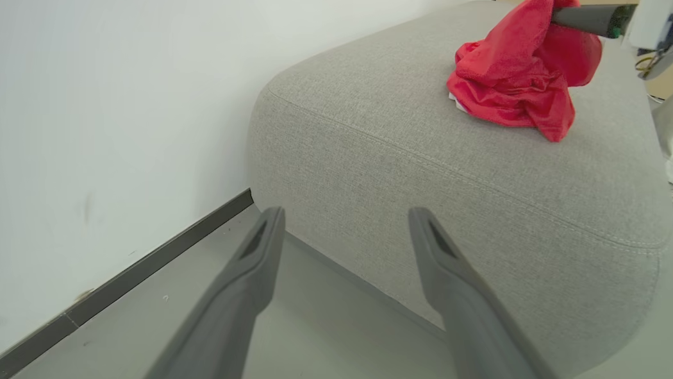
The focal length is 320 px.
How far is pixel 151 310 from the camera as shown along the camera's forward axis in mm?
499

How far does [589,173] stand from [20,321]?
0.693 metres

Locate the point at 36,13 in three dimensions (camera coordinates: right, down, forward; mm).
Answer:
(-286, -167, 281)

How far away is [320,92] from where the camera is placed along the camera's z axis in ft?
1.281

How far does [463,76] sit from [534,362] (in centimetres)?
33.6

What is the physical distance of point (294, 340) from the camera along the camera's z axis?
0.487 meters

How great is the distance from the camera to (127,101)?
0.392m

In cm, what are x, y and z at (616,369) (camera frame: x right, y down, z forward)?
(44.1, 28.7, 46.1)

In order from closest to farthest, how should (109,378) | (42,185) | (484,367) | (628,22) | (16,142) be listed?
(484,367), (628,22), (16,142), (42,185), (109,378)

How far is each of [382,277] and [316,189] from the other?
141mm

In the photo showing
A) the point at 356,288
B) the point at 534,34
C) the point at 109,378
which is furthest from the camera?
the point at 356,288

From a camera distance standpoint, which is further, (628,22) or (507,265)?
(507,265)

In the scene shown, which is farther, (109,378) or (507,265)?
(109,378)

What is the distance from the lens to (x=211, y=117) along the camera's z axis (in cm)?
50.5

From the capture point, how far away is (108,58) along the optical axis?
0.351 meters

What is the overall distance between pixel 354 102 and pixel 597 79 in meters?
0.374

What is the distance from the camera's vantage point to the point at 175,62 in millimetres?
414

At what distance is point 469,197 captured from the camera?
301mm

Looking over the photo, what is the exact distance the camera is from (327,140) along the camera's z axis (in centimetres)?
37.2

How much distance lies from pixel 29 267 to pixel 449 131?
531mm

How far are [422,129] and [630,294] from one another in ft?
0.791

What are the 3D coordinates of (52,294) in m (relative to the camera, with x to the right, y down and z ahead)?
(-0.386, 0.144, 0.431)

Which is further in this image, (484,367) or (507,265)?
(507,265)
